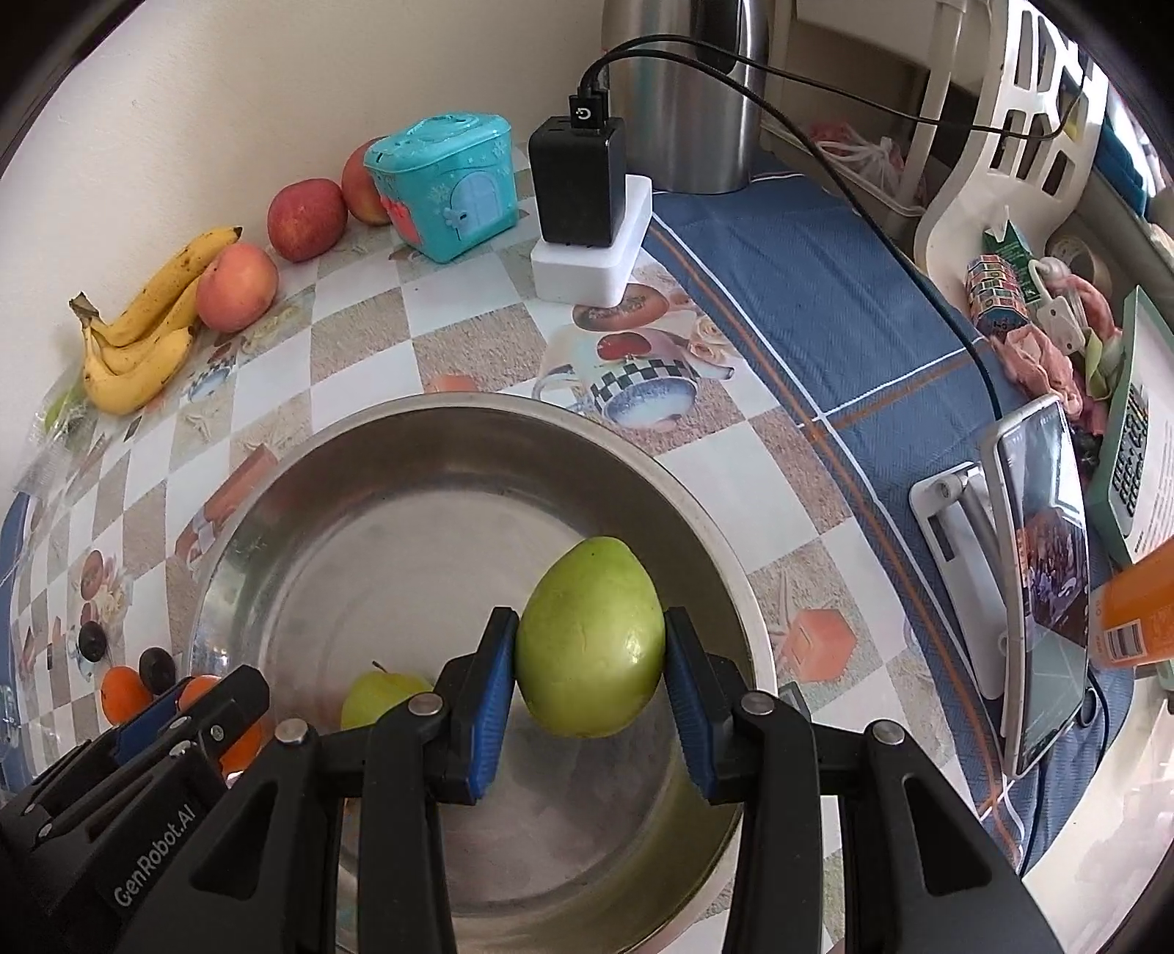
Tell me if the green guava would slide into a 5 cm opening without touching the sides. Yes or no? Answer: yes
what depth is the green guava at Answer: Somewhere near 9.6 cm.
